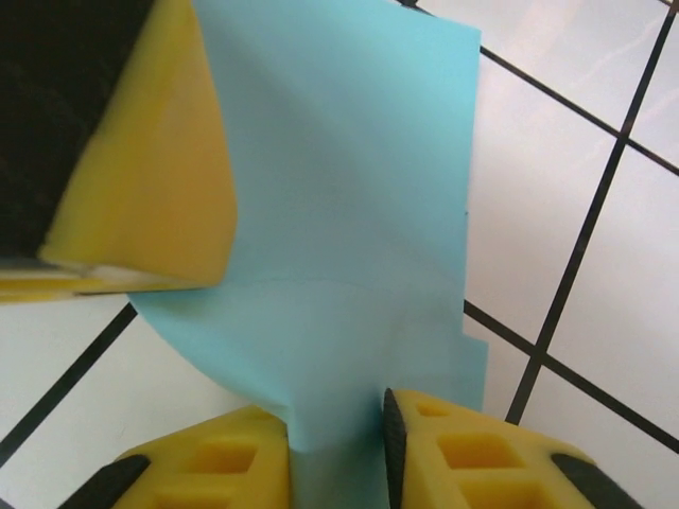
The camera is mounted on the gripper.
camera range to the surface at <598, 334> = 0.13 meters
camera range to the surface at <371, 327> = 0.11 meters
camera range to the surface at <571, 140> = 0.16 meters
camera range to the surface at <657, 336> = 0.13 meters
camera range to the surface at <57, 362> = 0.10 meters
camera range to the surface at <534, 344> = 0.12 meters
